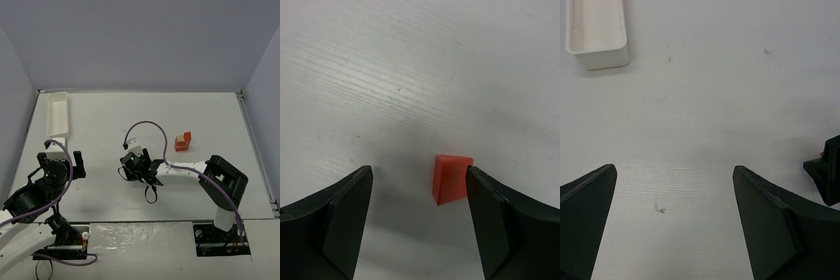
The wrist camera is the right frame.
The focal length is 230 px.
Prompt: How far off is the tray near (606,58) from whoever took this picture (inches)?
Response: Maybe 14.9in.

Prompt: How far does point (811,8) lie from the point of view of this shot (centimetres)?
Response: About 49.6cm from the camera.

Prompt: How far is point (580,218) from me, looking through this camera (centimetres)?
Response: Depth: 9.4cm.

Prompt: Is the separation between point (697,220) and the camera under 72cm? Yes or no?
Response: Yes

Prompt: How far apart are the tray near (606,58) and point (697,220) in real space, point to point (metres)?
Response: The distance is about 0.305m.

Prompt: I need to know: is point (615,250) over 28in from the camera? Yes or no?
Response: No

